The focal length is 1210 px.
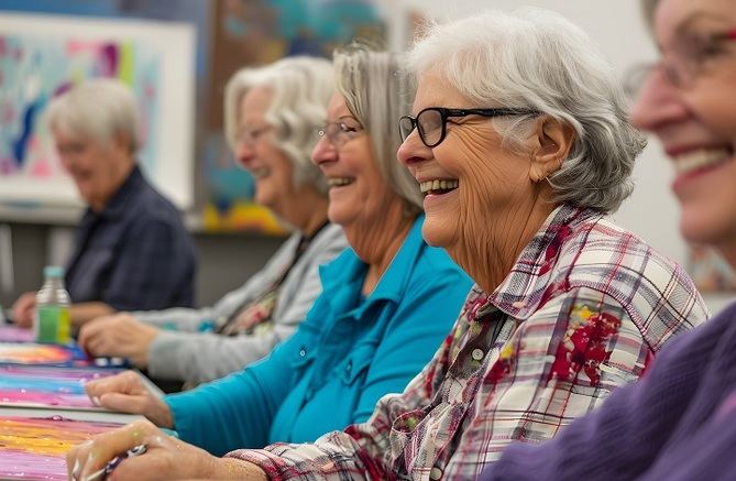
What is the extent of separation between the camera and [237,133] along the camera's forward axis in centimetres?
375

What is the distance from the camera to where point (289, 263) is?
11.2ft

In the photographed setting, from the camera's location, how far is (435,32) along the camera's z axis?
187 centimetres

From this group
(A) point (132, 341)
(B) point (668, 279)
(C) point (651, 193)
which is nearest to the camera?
(B) point (668, 279)

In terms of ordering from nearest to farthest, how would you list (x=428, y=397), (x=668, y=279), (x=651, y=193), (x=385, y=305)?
1. (x=668, y=279)
2. (x=428, y=397)
3. (x=385, y=305)
4. (x=651, y=193)

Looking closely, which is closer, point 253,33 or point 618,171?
point 618,171

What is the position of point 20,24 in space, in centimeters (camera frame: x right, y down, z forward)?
(-163, -101, 567)

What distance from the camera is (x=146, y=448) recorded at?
1579mm

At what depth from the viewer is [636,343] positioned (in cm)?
141

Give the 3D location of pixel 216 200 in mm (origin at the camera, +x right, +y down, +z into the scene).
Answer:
(-703, -183, 5617)

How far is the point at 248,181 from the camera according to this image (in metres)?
5.63

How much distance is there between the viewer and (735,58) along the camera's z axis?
3.11 feet

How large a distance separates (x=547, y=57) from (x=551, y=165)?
152 mm

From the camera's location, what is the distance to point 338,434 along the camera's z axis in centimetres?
186

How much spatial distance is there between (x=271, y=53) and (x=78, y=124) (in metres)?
1.25

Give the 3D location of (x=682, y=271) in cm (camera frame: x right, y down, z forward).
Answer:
(40, 4, 153)

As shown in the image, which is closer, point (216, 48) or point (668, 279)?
point (668, 279)

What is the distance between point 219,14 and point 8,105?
1083 mm

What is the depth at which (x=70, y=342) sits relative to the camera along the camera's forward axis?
12.0 feet

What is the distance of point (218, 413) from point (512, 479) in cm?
136

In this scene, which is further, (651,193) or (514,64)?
(651,193)

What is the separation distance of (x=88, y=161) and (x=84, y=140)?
10 centimetres

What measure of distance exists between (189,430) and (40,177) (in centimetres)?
351
